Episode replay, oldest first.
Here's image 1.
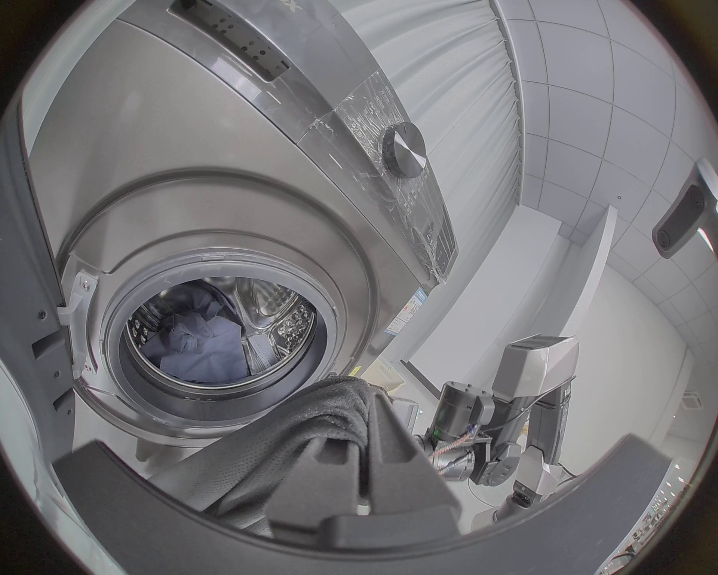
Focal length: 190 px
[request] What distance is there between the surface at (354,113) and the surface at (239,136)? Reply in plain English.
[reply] The distance separating the surface at (354,113) and the surface at (239,136) is roughly 0.093 metres.
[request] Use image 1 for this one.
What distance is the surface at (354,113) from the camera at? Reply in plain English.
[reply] The surface at (354,113) appears at a camera distance of 0.128 metres.
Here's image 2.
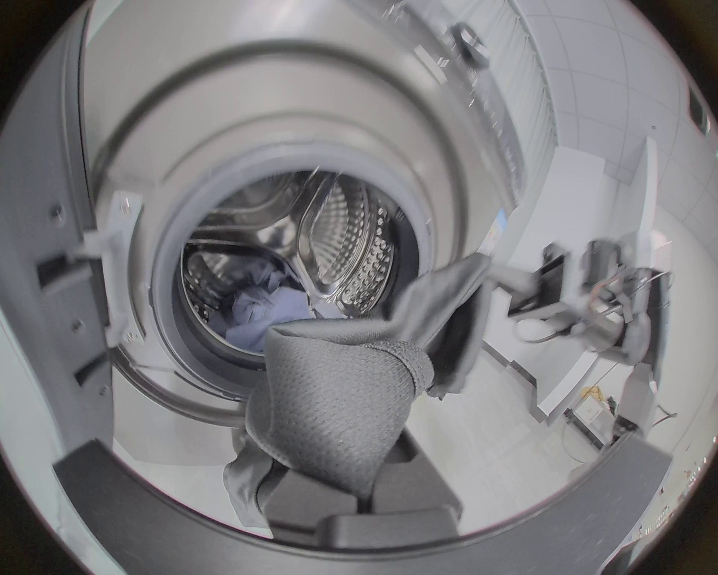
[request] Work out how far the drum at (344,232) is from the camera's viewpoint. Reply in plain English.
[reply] The distance between the camera and the drum at (344,232) comes out to 0.511 metres.
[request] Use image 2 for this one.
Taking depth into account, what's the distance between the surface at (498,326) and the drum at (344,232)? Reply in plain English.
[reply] The surface at (498,326) and the drum at (344,232) are 2.353 metres apart.
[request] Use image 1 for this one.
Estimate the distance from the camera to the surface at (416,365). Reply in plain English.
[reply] The distance between the lens and the surface at (416,365) is 2.384 metres.
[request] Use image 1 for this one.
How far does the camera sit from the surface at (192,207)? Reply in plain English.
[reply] The scene depth at the surface at (192,207) is 0.115 metres.
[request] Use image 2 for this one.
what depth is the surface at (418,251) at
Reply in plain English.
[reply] Measured from the camera, the surface at (418,251) is 0.229 metres away.
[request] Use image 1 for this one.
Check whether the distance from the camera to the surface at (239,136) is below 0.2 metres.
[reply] yes
